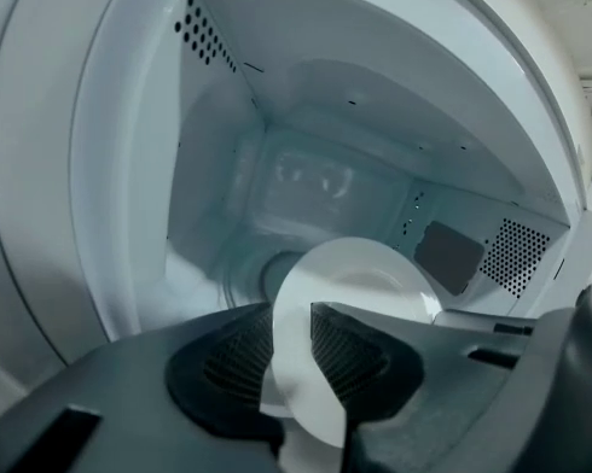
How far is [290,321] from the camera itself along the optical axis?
4.45 inches

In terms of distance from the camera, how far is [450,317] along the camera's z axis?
4.77 inches

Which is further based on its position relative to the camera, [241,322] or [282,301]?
[282,301]

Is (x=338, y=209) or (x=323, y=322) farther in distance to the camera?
(x=338, y=209)

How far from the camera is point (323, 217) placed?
32.6 centimetres

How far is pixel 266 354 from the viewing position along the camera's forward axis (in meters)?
0.102

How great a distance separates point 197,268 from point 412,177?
349mm

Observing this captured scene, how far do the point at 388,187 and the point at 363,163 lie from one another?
0.067 m

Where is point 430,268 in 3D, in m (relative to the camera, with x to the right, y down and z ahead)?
(0.193, 0.050, 0.230)

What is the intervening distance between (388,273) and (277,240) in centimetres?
18.9

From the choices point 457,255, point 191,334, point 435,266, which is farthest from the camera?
point 435,266

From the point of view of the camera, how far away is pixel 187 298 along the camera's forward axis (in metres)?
0.132

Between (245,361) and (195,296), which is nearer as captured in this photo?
(245,361)

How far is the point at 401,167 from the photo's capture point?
26.1 centimetres

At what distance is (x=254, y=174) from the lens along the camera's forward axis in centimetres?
27.5

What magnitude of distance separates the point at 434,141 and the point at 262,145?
0.755 feet

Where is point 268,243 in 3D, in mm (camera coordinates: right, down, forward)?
(-42, 11, 282)

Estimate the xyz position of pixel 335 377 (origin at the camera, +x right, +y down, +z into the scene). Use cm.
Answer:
(2.1, 7.7, 8.7)

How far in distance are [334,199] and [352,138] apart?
0.113 m

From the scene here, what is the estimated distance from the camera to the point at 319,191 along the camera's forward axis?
0.306 m

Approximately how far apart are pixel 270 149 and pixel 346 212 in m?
0.174

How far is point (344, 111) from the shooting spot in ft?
0.517

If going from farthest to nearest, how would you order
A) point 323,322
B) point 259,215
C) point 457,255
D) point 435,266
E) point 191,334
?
1. point 259,215
2. point 435,266
3. point 457,255
4. point 323,322
5. point 191,334
